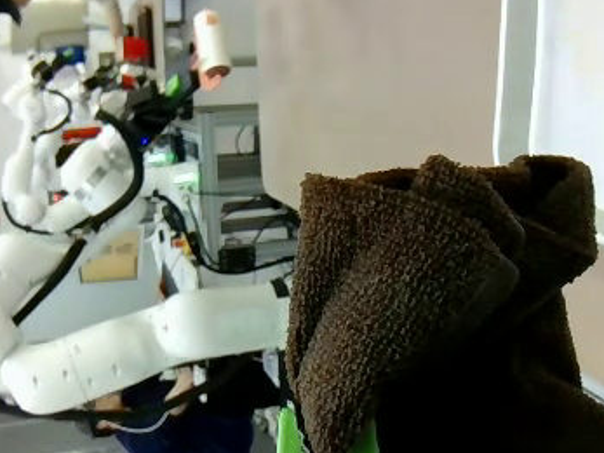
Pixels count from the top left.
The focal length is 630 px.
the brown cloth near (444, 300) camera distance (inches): 4.6
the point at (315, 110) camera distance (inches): 36.4
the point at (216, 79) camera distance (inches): 38.0
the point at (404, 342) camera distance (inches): 4.6
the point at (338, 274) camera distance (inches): 5.1
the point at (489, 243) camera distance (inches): 4.7
